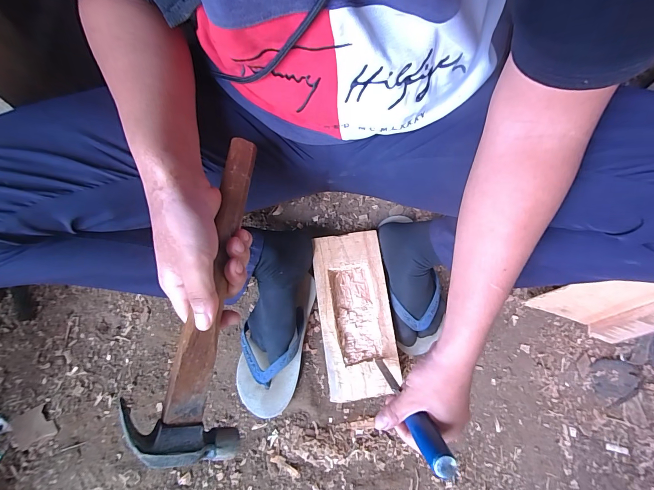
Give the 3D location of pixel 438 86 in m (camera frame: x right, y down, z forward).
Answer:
(0.102, -0.144, 0.292)

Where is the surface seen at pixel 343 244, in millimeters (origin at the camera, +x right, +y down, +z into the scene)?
(28, 0, 543)

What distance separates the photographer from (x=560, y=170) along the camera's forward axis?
240 mm

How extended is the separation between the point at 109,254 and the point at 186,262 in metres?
0.152

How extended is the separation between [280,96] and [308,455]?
528 millimetres

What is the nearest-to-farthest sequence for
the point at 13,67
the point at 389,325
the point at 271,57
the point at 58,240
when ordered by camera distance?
the point at 271,57 < the point at 58,240 < the point at 13,67 < the point at 389,325

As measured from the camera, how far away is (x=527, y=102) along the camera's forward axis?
23.4 cm

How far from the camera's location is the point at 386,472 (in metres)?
0.511

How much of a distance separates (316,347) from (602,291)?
0.461 meters

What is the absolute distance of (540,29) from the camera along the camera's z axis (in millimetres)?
197

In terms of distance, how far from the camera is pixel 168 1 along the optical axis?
0.788 feet

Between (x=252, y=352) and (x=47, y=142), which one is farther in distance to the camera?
(x=252, y=352)

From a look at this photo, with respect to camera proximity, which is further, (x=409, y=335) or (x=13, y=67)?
(x=409, y=335)

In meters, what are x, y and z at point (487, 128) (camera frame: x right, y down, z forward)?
(0.138, -0.100, 0.274)

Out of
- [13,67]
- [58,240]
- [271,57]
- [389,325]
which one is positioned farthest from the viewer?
[389,325]

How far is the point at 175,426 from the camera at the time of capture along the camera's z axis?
238 mm

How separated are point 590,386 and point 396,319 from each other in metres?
0.347

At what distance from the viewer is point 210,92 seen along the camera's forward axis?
338mm

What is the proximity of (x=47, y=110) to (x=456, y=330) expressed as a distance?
43.7 cm

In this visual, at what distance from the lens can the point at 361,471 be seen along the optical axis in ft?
1.680

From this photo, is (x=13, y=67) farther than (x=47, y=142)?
Yes

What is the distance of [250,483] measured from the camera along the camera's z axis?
1.652 ft

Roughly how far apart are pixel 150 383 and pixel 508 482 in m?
0.605
